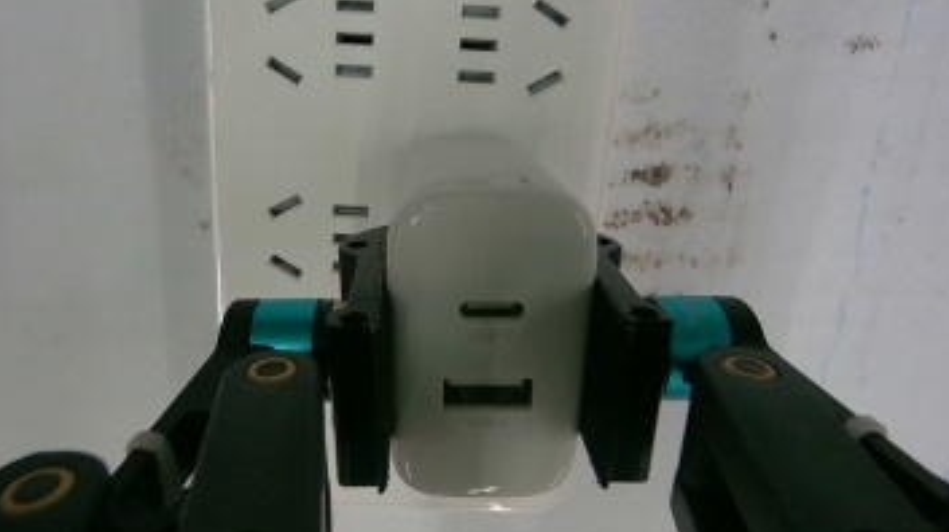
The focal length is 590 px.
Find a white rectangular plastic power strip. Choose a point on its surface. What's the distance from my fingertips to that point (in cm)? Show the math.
Where the fingertips would meet: at (459, 280), depth ≈ 11.2 cm
White rectangular plastic power strip: at (404, 33), depth ≈ 11.8 cm
Forward = object depth − fingertip depth = 11.8 − 11.2 = 0.6 cm
Right of the fingertips ≈ -1.1 cm
Down from the fingertips ≈ -4.9 cm
Total distance = √(forward² + right² + down²) = √(0.6² + (-1.1)² + (-4.9)²) = 5.1 cm
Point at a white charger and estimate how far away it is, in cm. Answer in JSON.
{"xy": [490, 243], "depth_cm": 8.6}
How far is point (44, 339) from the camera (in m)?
0.17
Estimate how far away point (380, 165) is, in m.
0.12
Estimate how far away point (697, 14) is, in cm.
14.5
